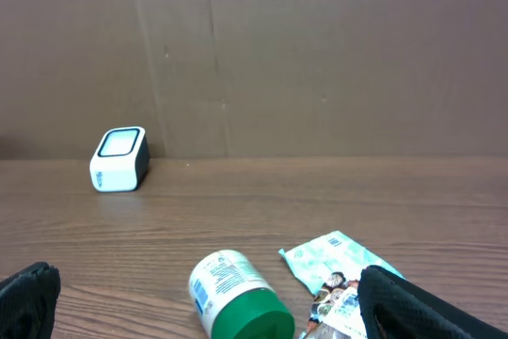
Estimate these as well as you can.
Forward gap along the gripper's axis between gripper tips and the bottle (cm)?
9.8 cm.
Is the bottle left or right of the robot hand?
Right.
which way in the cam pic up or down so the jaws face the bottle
Down.
